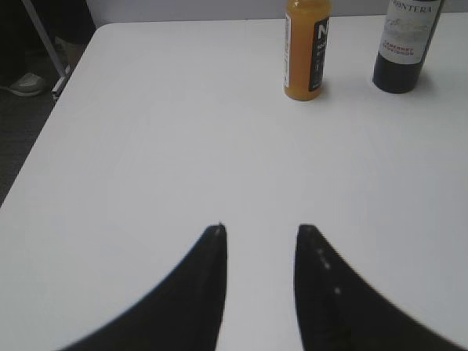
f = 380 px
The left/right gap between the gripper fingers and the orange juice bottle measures 57 mm right.
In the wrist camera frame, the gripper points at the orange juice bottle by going up.
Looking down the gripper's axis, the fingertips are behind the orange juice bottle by 361 mm.
